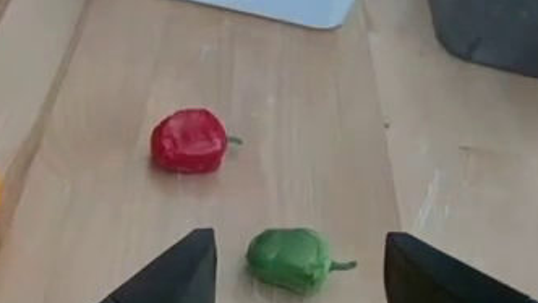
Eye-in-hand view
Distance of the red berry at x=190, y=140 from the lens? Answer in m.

0.26

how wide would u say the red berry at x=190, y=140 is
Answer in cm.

4

